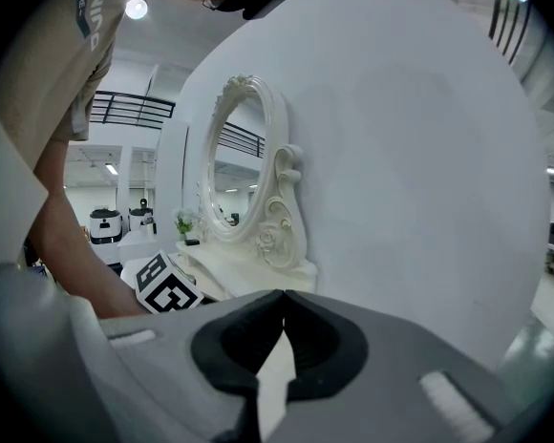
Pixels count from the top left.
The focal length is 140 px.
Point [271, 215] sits 382 mm from the camera.
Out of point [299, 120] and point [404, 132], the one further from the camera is point [299, 120].
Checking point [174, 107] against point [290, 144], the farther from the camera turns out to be point [174, 107].
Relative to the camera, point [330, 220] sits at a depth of 316 mm.
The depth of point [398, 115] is 192 mm.
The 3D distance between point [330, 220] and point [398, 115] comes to 273 mm.
